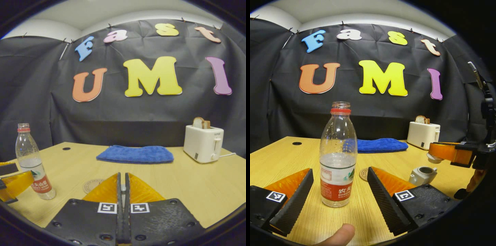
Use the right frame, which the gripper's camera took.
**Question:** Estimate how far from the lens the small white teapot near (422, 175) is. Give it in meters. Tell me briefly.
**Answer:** About 0.191m.

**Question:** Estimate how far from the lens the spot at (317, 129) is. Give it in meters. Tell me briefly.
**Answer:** About 0.592m.

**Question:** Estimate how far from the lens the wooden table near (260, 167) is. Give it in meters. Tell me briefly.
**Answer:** About 0.156m.

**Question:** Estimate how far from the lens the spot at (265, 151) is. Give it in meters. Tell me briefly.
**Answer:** About 0.257m.

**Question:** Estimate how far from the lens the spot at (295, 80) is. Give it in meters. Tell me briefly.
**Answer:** About 0.529m.

